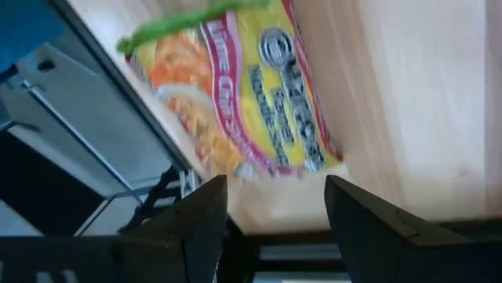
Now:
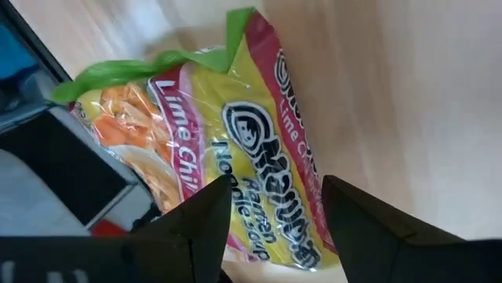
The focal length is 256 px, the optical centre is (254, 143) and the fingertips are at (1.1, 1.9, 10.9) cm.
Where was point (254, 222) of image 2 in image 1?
[278, 129]
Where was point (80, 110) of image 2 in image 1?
[137, 60]
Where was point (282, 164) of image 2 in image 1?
[298, 72]
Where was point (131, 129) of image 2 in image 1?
[179, 69]
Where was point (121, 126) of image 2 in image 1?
[171, 68]
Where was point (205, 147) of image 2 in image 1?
[241, 73]
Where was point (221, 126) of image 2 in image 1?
[256, 53]
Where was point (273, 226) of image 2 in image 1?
[291, 130]
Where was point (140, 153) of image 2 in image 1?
[184, 91]
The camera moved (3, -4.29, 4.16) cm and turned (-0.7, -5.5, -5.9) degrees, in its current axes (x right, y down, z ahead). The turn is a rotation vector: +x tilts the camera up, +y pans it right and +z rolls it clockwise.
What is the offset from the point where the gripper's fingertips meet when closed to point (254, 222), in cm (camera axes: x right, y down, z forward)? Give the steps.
Match in image 1: (278, 129)
Lens distortion: small
Corrected for the turn = (278, 129) rotated by (0.7, 5.5, 5.9) degrees = (305, 130)
Parallax in y = 130 - 222 = -92 px
Pixels from centre = 130 - 143 = -13 px
Depth = (focal length × move down - pixels from centre × move ahead) / parallax = (256 × (-4.29) - (-13) × 4.16) / (-92) = (-1098.24 - (-54.08)) / (-92) = -1044.16 / (-92) = 11.3 cm
Right of the camera = (x - centre x) × depth / focal length = (254 - 254) × 11.3 / 256 = 0.0 cm
Down from the camera = (y - centre y) × depth / focal length = (222 - 143) × 11.3 / 256 = 3.5 cm
Offset = (right, down, depth) - fingertips = (0.0, 3.5, 11.3) - (1.1, 1.9, 10.9) = (-1.1, 1.6, 0.4) cm
Is that point where the fingertips would close? maybe
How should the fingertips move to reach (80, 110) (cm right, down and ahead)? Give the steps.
Match in image 1: (137, 60)
Lens distortion: small
Corrected for the turn = (137, 60) rotated by (0.7, 5.5, 5.9) degrees = (174, 50)
Parallax in x = 174 - 80 = 94 px
Pixels from centre = 174 - 254 = -80 px
Depth = (focal length × move right - pixels from centre × move ahead) / parallax = (256 × 3 - (-80) × 4.16) / 94 = (768 - (-332.8)) / 94 = 1100.8 / 94 = 11.7 cm
Right of the camera = (x - centre x) × depth / focal length = (80 - 254) × 11.7 / 256 = -8.0 cm
Down from the camera = (y - centre y) × depth / focal length = (110 - 143) × 11.7 / 256 = -1.5 cm
Offset = (right, down, depth) - fingertips = (-8.0, -1.5, 11.7) - (1.1, 1.9, 10.9) = (-9.1, -3.4, 0.8) cm
Is that point where the fingertips would close? no
